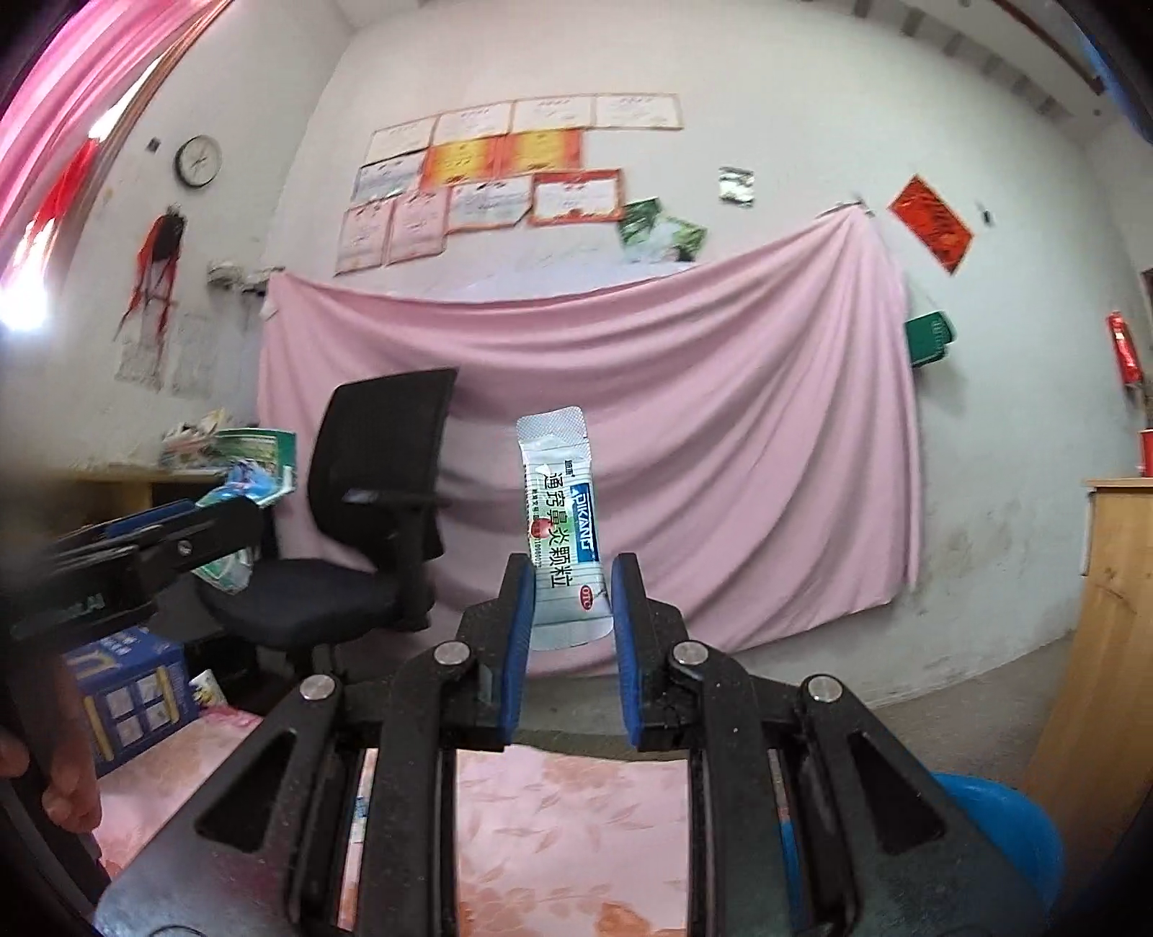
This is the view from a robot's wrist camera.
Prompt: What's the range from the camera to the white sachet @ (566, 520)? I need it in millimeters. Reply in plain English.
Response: Seen from the camera, the white sachet @ (566, 520) lies at a depth of 133 millimeters.

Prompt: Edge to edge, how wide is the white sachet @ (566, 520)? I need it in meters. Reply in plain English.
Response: The width across the white sachet @ (566, 520) works out to 0.021 meters.

